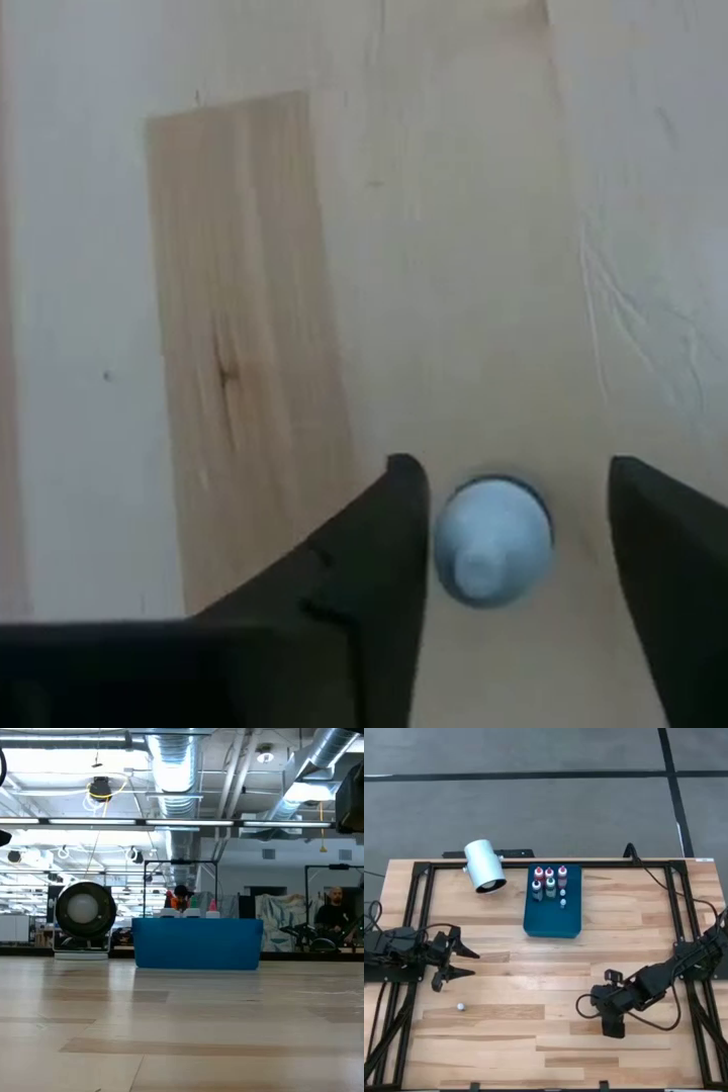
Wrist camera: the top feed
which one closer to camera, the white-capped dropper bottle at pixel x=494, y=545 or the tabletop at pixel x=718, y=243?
The white-capped dropper bottle

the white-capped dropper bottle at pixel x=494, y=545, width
About 1.7 cm

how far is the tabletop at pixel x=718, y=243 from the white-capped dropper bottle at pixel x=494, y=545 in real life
About 7.8 cm

